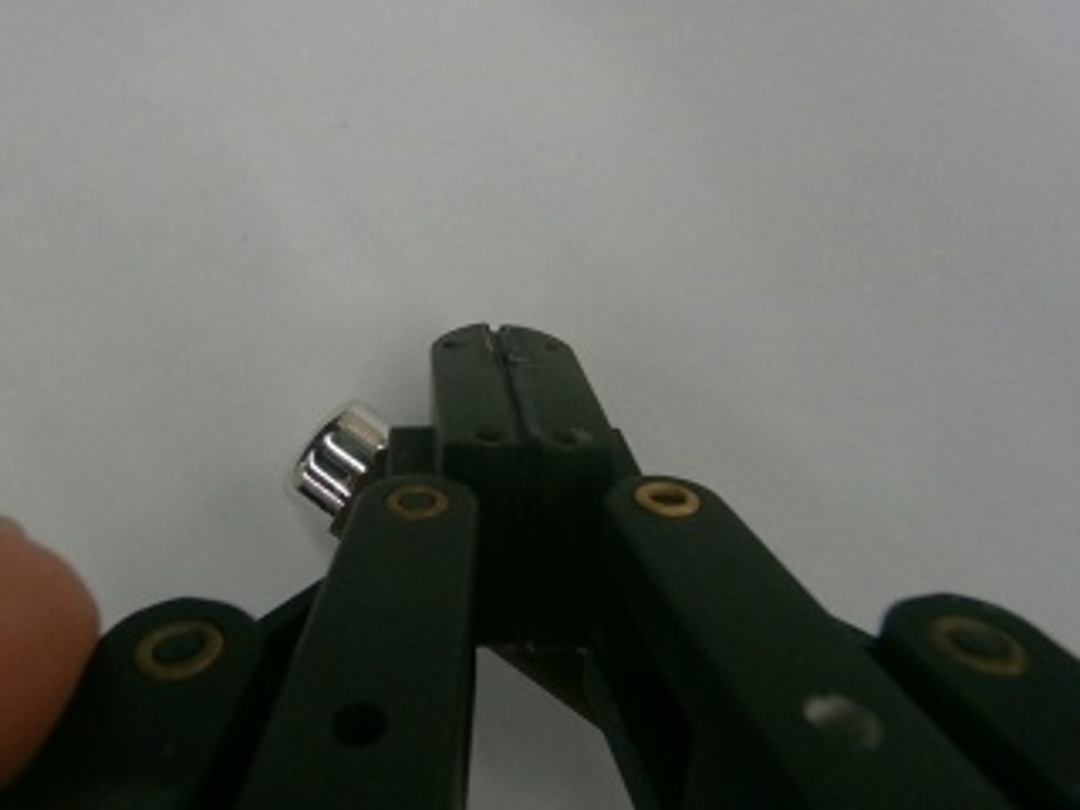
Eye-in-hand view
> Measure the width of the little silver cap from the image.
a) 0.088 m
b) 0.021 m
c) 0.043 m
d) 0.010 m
d
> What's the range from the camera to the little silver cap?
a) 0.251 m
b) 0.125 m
b
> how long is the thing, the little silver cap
0.018 m.
